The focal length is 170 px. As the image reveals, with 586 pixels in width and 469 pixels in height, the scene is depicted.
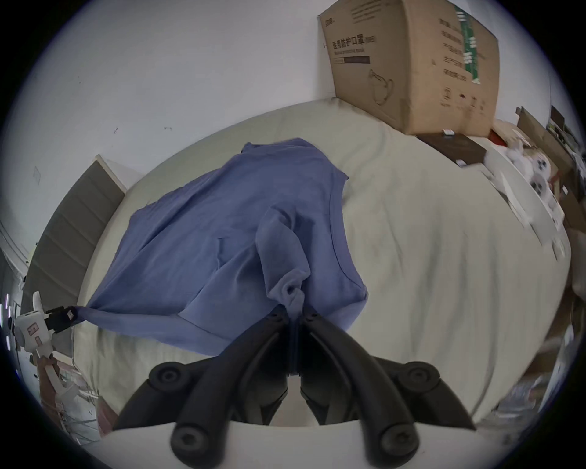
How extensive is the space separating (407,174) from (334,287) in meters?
0.264

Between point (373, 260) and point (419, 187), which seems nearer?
point (373, 260)

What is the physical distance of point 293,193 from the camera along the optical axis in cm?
25.2

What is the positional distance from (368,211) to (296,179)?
123 mm

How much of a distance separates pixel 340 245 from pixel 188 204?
335 millimetres

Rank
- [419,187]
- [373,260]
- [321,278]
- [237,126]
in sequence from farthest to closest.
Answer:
1. [237,126]
2. [419,187]
3. [373,260]
4. [321,278]

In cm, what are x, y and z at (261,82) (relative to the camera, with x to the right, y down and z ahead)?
(-15.6, -75.1, 63.0)

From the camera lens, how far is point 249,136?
0.550 meters

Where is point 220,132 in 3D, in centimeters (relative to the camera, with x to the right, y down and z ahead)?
(-36.5, -51.6, 72.8)

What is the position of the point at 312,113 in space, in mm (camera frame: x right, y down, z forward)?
(78, -473, 568)

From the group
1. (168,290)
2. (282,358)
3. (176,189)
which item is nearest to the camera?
(282,358)

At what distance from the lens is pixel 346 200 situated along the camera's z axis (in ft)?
0.857

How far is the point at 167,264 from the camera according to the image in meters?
0.251

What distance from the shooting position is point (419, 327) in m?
0.136

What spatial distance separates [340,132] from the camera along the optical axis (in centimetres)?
41.2

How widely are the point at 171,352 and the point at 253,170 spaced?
0.346 m

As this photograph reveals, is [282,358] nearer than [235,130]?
Yes

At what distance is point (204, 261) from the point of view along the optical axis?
23.4 centimetres

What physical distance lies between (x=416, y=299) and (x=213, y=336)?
0.229m

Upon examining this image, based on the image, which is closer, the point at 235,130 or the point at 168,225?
the point at 168,225

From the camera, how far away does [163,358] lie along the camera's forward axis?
0.166 meters

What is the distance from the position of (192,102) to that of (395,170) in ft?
3.164

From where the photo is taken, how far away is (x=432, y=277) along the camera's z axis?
0.161 meters
